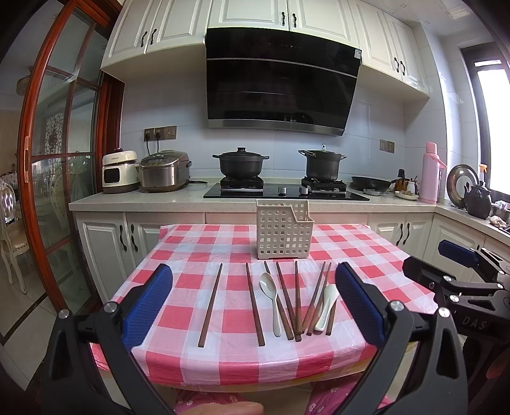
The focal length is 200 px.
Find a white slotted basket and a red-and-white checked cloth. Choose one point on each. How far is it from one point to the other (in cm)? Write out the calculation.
White slotted basket: at (284, 223), depth ≈ 48.6 cm
Red-and-white checked cloth: at (169, 355), depth ≈ 20.9 cm
Offset in the image plane ≈ 26.5 cm
Depth offset = 48.6 - 20.9 = 27.7 cm
Total distance = sqrt(offset in the image plane^2 + depth offset^2) = sqrt(26.5^2 + 27.7^2) = 38.3 cm
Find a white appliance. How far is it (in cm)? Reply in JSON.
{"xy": [121, 167], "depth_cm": 89.5}
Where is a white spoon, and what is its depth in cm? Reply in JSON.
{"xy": [268, 286], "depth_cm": 39.6}
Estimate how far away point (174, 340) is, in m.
0.238
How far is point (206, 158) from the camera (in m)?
1.273
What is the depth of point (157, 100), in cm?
113.3
